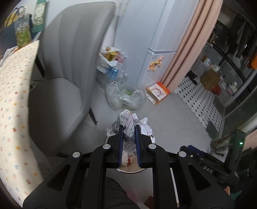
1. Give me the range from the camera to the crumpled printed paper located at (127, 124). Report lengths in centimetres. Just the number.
11.8
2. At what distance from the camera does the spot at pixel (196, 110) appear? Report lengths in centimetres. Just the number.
126.2
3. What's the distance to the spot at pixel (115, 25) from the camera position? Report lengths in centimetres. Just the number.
78.4
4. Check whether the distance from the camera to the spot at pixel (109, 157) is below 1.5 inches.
no
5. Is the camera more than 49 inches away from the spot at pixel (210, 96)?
yes
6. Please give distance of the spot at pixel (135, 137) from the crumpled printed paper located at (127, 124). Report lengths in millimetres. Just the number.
20
